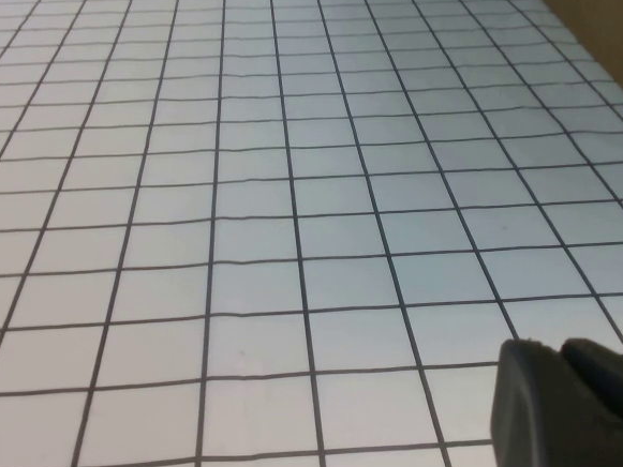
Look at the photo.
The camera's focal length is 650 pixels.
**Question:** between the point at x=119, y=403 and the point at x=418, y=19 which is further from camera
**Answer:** the point at x=418, y=19

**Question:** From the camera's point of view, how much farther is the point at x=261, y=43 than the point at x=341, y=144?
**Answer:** around 0.126 m

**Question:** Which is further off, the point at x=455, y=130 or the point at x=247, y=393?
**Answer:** the point at x=455, y=130

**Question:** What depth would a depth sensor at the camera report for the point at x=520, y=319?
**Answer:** around 0.307 m

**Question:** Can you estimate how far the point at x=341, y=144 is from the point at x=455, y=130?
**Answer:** around 0.079 m

